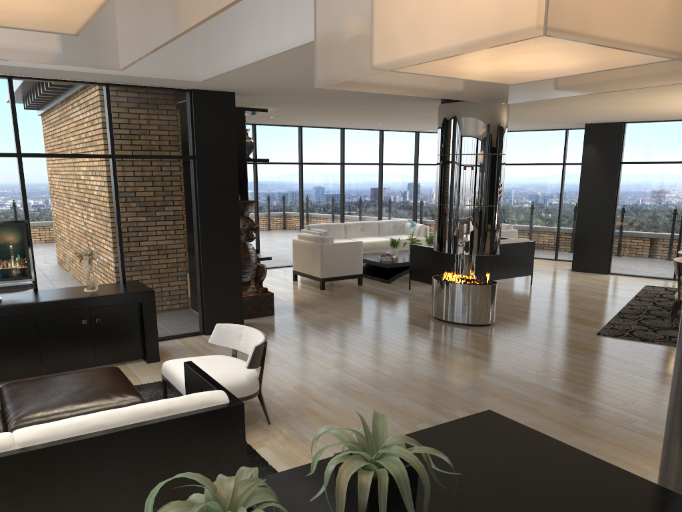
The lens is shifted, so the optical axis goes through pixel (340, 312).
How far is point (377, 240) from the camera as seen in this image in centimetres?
1191

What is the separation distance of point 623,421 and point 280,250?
8.26 m

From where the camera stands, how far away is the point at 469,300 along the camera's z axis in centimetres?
727

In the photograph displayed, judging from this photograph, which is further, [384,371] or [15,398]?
[384,371]

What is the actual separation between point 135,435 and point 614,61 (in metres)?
2.40

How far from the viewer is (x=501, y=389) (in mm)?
5239

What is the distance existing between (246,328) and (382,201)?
28.7 feet

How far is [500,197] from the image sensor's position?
7.00 metres

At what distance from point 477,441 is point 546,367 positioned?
4.29 meters

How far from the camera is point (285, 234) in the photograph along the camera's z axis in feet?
38.6

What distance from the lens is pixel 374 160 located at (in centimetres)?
1258

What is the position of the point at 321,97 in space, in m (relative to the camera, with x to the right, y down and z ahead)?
(-0.23, -2.56, 7.02)

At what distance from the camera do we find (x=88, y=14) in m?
0.72

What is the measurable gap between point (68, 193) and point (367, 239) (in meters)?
6.94

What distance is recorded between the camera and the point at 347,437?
145 cm

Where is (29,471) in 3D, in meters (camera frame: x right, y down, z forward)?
(-1.31, 0.67, 2.47)

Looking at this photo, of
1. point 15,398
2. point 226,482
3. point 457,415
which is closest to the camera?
point 226,482

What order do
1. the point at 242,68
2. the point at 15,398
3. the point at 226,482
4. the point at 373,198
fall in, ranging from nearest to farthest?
1. the point at 226,482
2. the point at 15,398
3. the point at 242,68
4. the point at 373,198

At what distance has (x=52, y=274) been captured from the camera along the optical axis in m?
6.00

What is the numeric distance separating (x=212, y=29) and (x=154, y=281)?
2.71 m

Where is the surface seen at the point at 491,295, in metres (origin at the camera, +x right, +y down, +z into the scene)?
(1.86, -0.21, 7.25)

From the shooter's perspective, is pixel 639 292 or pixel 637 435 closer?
pixel 637 435

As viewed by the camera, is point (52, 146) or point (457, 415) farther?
point (52, 146)
